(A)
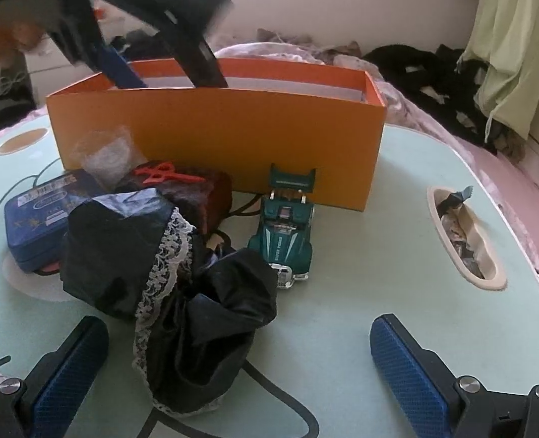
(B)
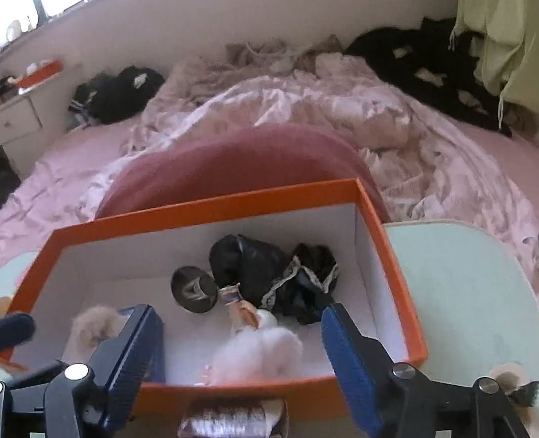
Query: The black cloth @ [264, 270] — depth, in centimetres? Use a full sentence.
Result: Looking through the camera, the black cloth @ [264, 270] is about 18.3cm away.
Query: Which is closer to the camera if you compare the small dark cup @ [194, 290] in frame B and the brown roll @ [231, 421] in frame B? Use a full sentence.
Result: Depth-wise, of the small dark cup @ [194, 290] in frame B and the brown roll @ [231, 421] in frame B, the nearer is the brown roll.
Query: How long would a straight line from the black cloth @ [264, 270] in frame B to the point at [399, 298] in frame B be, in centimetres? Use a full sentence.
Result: The vector from the black cloth @ [264, 270] in frame B to the point at [399, 298] in frame B has a length of 8.2cm.
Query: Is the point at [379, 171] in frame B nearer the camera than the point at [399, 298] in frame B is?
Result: No.
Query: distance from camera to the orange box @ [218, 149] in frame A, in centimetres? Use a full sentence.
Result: The distance from the camera to the orange box @ [218, 149] in frame A is 17.9cm.
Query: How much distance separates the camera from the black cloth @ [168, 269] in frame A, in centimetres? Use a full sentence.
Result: The estimated depth of the black cloth @ [168, 269] in frame A from the camera is 9.0cm.
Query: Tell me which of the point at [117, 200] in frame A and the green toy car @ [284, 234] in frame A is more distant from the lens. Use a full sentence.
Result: Of the point at [117, 200] in frame A and the green toy car @ [284, 234] in frame A, the one with the larger depth is the green toy car @ [284, 234] in frame A.
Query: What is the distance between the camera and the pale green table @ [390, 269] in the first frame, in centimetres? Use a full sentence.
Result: The pale green table @ [390, 269] in the first frame has a depth from the camera of 14.9cm.
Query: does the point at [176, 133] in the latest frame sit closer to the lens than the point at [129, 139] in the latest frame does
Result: Yes.
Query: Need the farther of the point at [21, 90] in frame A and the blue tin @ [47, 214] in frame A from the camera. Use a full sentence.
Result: Between the point at [21, 90] in frame A and the blue tin @ [47, 214] in frame A, the object deeper in the scene is the point at [21, 90] in frame A.
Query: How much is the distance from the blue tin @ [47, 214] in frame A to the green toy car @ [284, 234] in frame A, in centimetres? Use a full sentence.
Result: A straight line from the blue tin @ [47, 214] in frame A to the green toy car @ [284, 234] in frame A would be 12.6cm long.
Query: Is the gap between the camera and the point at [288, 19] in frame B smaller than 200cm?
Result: Yes.
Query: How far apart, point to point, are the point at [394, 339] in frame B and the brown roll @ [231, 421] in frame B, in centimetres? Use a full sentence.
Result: Taking depth into account, the point at [394, 339] in frame B and the brown roll @ [231, 421] in frame B are 8.8cm apart.
